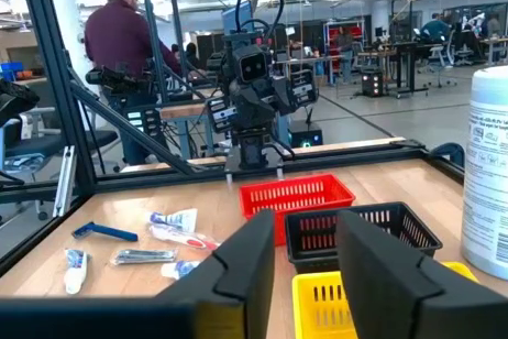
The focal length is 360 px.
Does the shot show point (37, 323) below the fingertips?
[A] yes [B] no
A
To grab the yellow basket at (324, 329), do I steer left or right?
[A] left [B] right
B
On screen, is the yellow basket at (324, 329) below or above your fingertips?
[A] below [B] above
A
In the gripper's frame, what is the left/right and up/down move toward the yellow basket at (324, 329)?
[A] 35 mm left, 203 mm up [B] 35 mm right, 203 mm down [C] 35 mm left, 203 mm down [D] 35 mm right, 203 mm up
B
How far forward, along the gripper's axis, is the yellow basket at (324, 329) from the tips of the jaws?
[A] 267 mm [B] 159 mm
B
